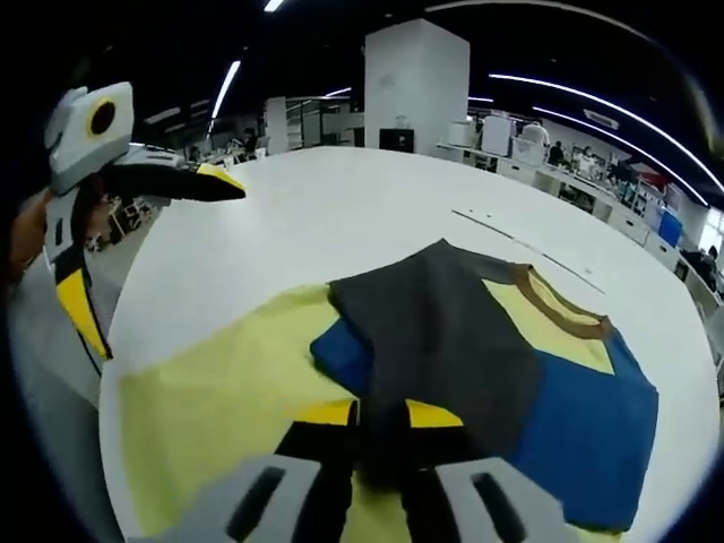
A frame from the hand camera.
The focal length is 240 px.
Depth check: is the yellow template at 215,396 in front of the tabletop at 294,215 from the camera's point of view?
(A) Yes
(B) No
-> (A) Yes
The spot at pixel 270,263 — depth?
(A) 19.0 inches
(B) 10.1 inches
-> (B) 10.1 inches
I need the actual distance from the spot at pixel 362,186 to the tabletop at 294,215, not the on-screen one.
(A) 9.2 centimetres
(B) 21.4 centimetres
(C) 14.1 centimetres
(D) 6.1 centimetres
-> (B) 21.4 centimetres
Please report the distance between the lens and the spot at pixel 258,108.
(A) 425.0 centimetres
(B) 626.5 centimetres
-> (A) 425.0 centimetres
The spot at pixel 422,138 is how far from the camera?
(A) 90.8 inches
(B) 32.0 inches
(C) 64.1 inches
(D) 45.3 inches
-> (A) 90.8 inches
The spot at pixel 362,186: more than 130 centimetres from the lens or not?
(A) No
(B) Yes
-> (A) No
